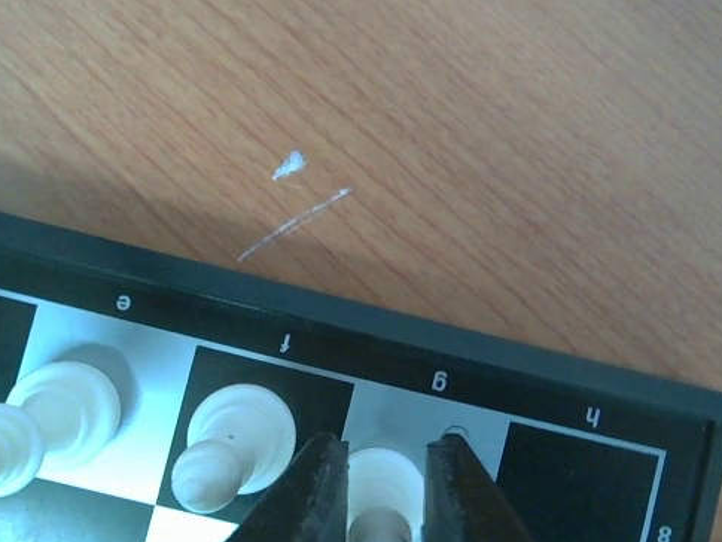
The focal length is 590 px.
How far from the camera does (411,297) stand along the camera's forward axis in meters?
0.13

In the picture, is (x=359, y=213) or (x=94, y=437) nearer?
(x=94, y=437)

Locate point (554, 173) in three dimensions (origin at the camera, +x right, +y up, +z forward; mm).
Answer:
(45, 23, 133)

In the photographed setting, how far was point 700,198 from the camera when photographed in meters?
0.13

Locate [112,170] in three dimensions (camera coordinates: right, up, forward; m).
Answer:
(-0.056, 0.023, 0.132)

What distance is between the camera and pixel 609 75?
0.13 m

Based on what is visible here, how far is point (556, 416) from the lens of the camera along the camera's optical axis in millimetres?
114

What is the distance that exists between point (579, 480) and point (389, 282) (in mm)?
57

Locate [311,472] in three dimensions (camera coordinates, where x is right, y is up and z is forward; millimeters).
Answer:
(-6, -25, 73)

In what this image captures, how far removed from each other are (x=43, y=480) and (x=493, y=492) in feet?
0.29

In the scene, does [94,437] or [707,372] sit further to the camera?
[707,372]

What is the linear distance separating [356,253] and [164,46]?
64 mm

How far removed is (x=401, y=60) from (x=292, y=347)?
0.229 ft

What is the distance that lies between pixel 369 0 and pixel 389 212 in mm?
49

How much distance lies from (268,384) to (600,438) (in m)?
0.07

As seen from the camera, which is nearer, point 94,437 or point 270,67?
point 94,437

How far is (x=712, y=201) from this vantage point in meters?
0.13

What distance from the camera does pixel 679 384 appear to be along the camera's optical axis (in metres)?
0.12

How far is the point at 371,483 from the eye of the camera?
0.343 ft

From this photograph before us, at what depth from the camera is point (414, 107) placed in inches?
5.23

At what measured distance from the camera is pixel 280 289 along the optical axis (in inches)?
4.55
